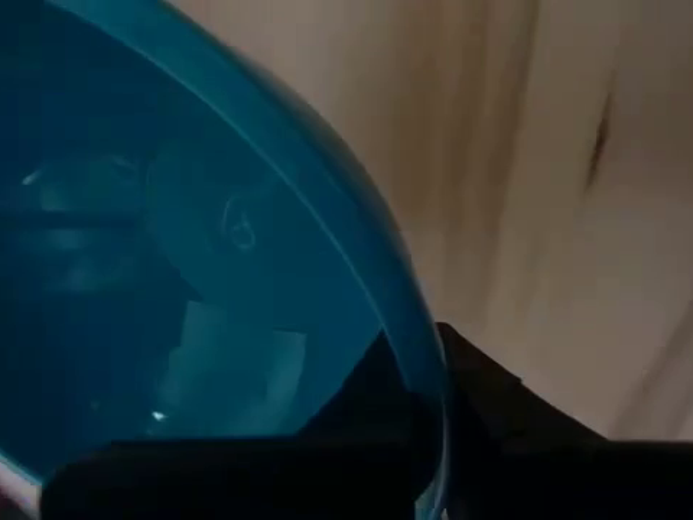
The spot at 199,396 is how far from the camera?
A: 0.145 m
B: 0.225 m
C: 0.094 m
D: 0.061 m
A
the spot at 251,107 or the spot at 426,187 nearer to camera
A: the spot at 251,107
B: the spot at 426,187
A
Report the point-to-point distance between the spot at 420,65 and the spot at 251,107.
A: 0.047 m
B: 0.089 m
B
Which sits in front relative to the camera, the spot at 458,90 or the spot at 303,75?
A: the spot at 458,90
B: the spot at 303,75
A
